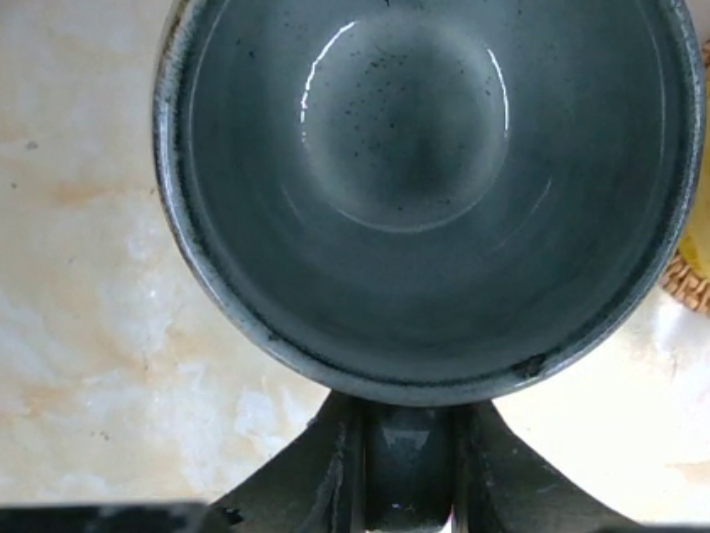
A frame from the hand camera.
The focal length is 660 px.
Which sits closer to the camera, the surface at (109, 7) or the surface at (254, 215), in this frame?
Answer:
the surface at (254, 215)
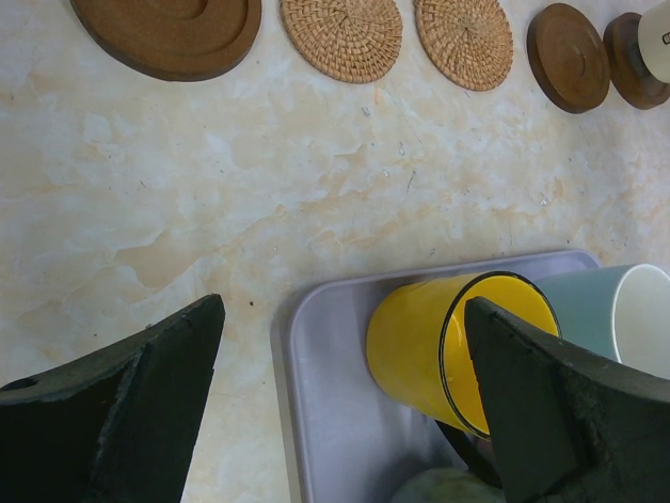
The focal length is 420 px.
Which sits closer to the camera, the surface at (300, 351) or the surface at (511, 386), in this frame?
Answer:
the surface at (511, 386)
